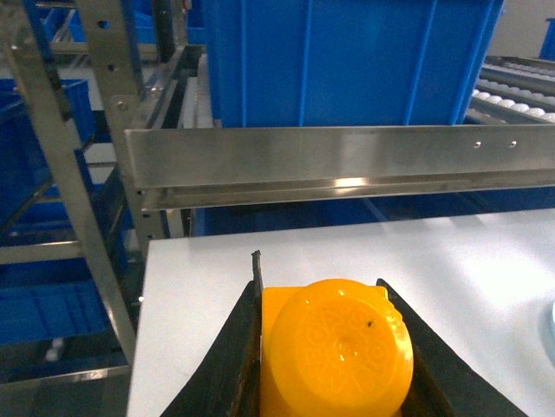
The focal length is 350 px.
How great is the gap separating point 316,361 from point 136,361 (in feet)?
1.165

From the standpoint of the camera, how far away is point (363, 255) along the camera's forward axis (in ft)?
1.665

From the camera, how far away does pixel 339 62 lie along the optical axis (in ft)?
1.251

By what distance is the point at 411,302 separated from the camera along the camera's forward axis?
1.470 ft

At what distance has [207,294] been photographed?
43.5 centimetres

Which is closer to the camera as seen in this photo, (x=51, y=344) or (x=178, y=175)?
(x=178, y=175)

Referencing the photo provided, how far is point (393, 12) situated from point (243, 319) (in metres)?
0.392

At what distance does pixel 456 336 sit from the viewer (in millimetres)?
411

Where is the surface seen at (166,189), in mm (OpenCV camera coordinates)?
(-151, -34, 452)

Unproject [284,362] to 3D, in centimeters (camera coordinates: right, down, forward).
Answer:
(0.0, 2.8, 6.6)

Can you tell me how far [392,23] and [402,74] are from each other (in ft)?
0.183

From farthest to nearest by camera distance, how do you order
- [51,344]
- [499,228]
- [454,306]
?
[51,344], [499,228], [454,306]

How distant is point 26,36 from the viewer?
39.4cm

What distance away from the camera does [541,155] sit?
502 mm

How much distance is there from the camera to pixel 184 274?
17.93 inches

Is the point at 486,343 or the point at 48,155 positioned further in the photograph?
the point at 48,155

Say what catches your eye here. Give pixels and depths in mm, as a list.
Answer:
- orange-yellow block [334,352]: 65 mm

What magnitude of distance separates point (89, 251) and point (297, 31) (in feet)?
1.597
